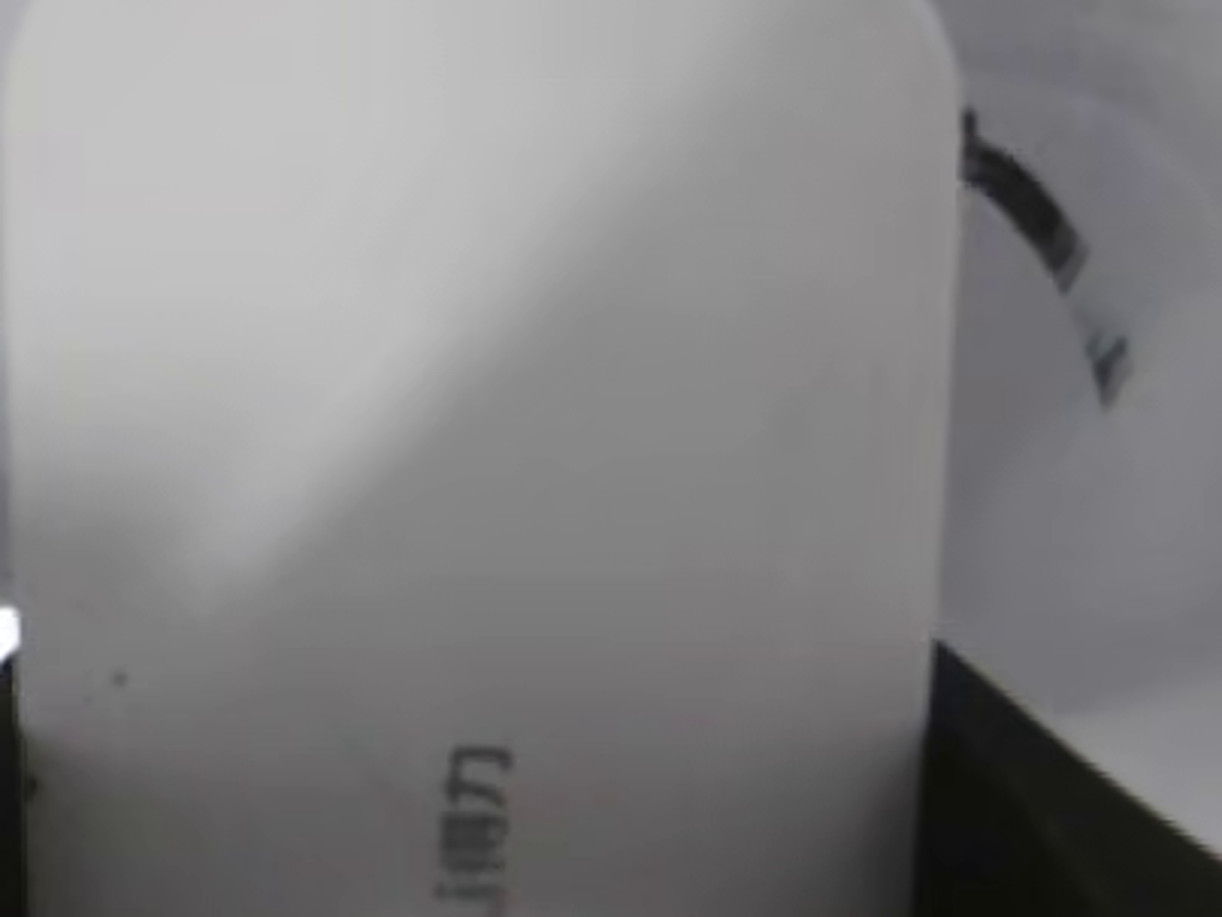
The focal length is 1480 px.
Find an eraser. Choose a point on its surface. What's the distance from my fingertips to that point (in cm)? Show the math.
Where the fingertips would meet: at (464, 728), depth ≈ 12.1 cm
Eraser: at (473, 352), depth ≈ 9.6 cm
Ahead = object depth - fingertip depth = 9.6 - 12.1 = -2.5 cm
Right of the fingertips ≈ 0.1 cm
Down from the fingertips ≈ -3.0 cm
Straight-line distance = √(ahead² + right² + down²) = √((-2.5)² + 0.1² + (-3.0)²) = 3.9 cm
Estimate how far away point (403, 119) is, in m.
0.09
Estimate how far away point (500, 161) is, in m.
0.09
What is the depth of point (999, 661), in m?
0.14
